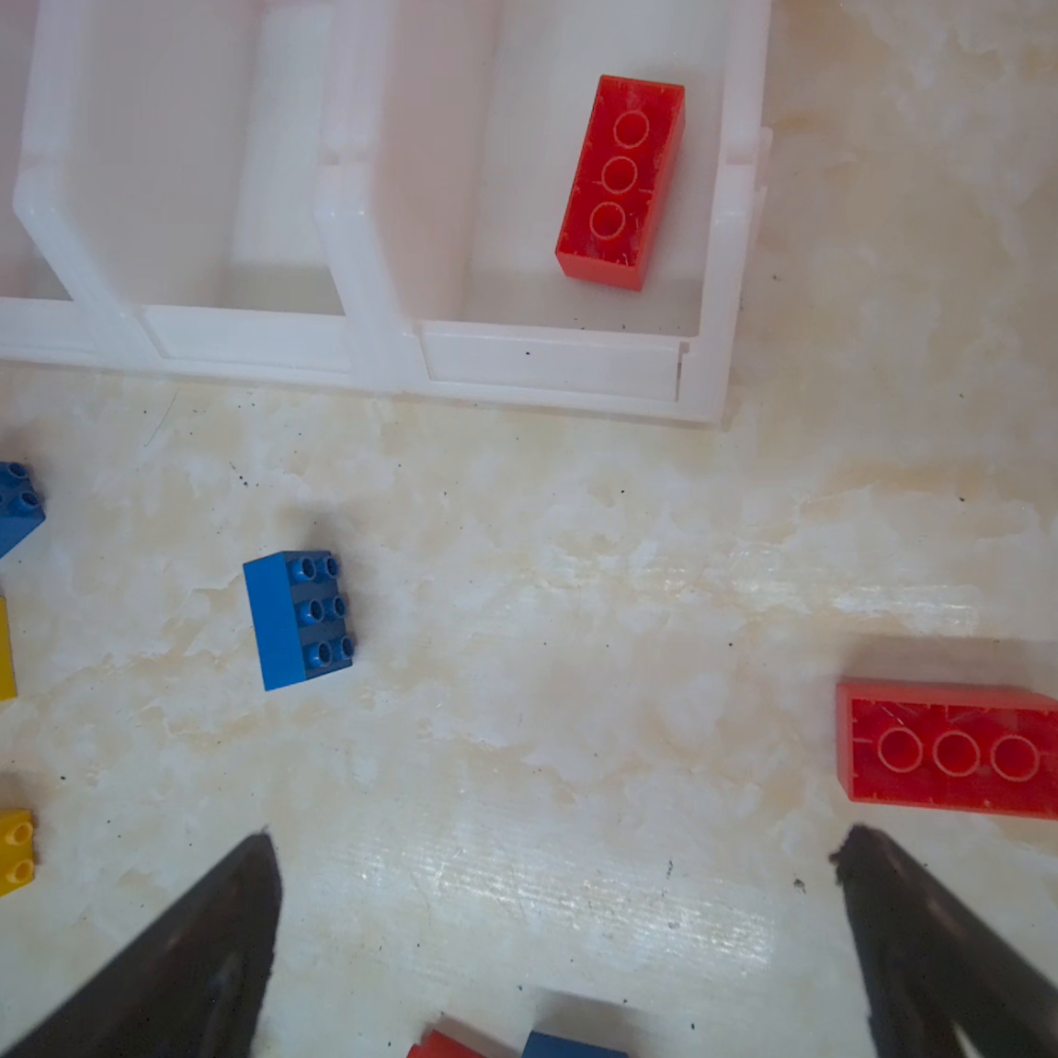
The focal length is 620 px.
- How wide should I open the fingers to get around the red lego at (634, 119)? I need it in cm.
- 3.5 cm
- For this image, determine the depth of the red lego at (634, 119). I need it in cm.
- 22.3 cm
